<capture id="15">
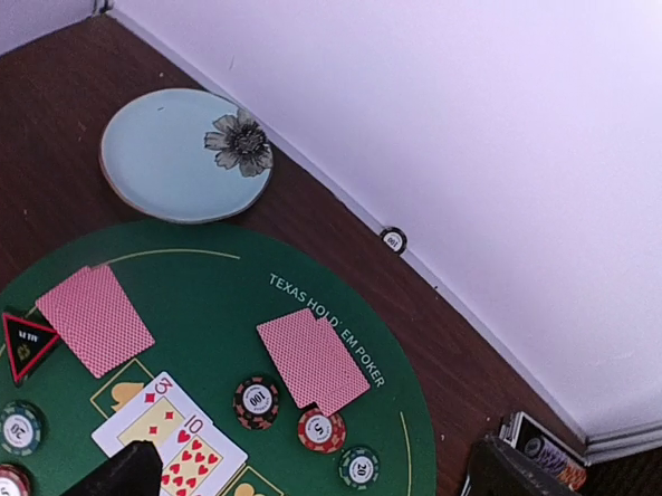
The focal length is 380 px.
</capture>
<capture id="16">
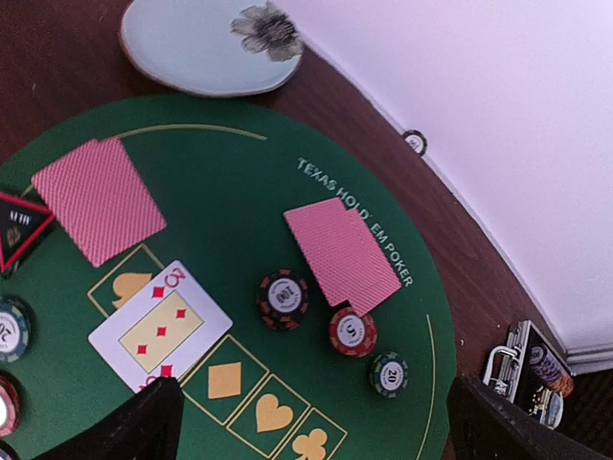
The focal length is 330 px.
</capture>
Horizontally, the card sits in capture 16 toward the left.
